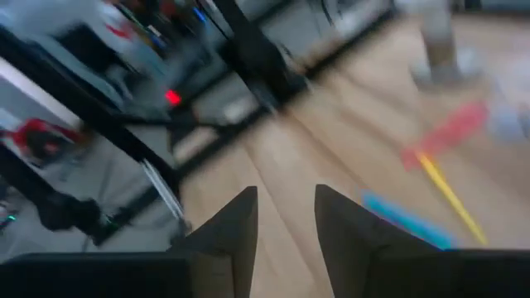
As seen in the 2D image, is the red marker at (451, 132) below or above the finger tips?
The red marker at (451, 132) appears above the finger tips in the 2D image.
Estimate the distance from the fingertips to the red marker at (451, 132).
38.5 cm from the fingertips.
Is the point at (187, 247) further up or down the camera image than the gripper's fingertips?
The point at (187, 247) is further down in the camera image.
